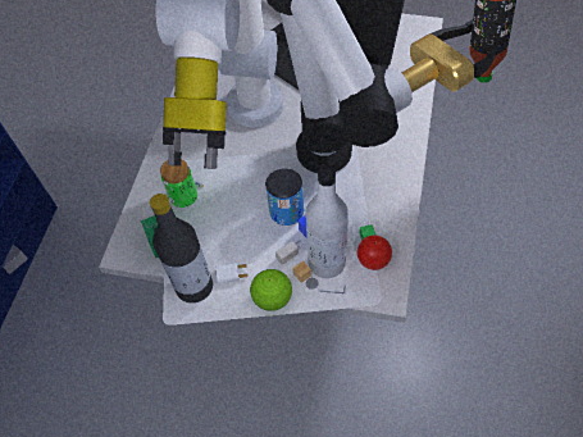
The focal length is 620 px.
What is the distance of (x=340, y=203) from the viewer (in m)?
1.07

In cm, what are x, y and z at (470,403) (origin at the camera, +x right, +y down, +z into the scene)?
(56.3, 57.9, 189.9)

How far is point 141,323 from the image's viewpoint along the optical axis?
6.911 ft

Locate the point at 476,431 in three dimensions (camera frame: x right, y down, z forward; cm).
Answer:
(56.6, 65.2, 185.2)

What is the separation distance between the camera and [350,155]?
1.38 m

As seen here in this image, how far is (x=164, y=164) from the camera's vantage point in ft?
4.21

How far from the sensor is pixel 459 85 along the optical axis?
106.8 centimetres

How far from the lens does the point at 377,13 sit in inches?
58.01

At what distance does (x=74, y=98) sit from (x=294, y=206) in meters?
1.77

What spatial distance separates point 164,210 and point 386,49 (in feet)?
2.58

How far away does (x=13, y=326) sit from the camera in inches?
83.72

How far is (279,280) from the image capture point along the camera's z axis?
1.16 metres

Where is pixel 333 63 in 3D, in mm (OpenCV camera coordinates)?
(70, -254, 1018)

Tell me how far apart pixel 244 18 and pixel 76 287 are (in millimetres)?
1327

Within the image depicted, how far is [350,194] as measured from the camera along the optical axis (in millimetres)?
1347
